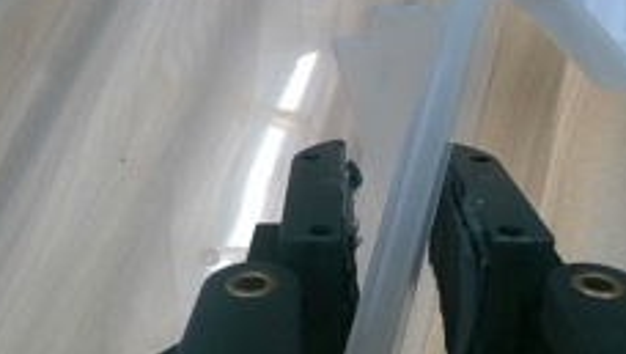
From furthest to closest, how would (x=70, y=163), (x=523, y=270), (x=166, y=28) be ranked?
(x=166, y=28), (x=70, y=163), (x=523, y=270)

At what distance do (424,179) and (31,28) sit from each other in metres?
0.214

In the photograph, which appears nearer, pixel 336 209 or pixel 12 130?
pixel 336 209

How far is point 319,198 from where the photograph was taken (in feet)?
0.311

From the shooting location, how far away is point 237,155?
204mm

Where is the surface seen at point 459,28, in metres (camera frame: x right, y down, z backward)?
(0.024, -0.024, -0.096)

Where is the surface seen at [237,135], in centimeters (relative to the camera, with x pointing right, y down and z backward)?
(-2.5, -1.4, -20.7)

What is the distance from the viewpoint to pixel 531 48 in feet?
0.653

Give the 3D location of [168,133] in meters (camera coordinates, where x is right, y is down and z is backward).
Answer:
(-0.050, -0.015, -0.213)

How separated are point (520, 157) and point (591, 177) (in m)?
0.022

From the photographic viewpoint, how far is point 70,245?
20.1 cm

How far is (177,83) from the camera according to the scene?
223 mm

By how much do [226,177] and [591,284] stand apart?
5.64 inches

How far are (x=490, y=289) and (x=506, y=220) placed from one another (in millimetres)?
10

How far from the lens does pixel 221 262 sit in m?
0.187

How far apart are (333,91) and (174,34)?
70 millimetres

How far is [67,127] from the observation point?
22.4cm

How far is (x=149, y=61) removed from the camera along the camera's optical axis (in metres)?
0.231

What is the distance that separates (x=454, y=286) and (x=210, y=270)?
114 mm

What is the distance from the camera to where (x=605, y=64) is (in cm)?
12.7

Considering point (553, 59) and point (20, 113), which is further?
point (20, 113)

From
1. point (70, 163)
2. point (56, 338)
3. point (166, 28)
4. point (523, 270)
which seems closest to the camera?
point (523, 270)

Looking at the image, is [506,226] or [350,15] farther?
[350,15]
